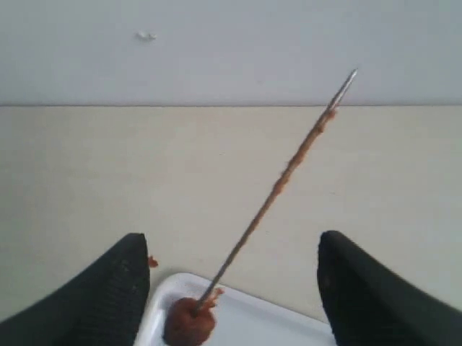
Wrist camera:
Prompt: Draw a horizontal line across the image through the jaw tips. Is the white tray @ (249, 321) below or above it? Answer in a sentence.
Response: In the image, the white tray @ (249, 321) is below the jaw tips.

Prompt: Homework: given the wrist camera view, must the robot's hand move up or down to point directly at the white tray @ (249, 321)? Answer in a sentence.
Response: To aim directly at the white tray, the end effector must shift, in its own camera frame, down.

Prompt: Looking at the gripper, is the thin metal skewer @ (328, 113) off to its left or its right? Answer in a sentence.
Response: To line up with the thin metal skewer @ (328, 113), the gripper must shift right.

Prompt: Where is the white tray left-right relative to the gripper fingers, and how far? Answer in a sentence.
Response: Measured sideways from the fingers, the position of the white tray is 18mm right.

